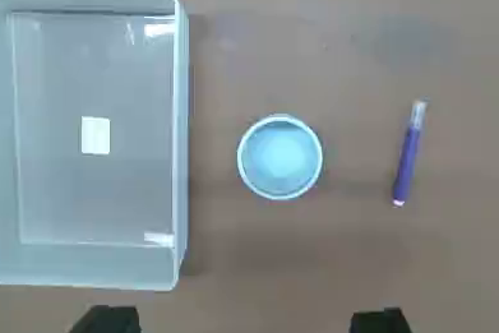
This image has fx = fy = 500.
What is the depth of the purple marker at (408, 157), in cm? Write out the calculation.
Physical size ≈ 13.4 cm
Edges: (397, 206), (421, 101)
Apparent size = √((421 - 397)² + (206 - 101)²) = 108 px
Depth = focal length · physical size / apparent size = 500 · 13.4 / 108 = 62.0 cm
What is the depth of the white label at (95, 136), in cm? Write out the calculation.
Physical size ≈ 4.5 cm
Edges: (95, 118), (95, 153)
Apparent size = 153 - 118 = 35 px
Depth = focal length · physical size / apparent size = 500 · 4.5 / 35 = 64.3 cm
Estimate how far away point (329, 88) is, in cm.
61.1
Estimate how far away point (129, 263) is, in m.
0.608
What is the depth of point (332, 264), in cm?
64.8
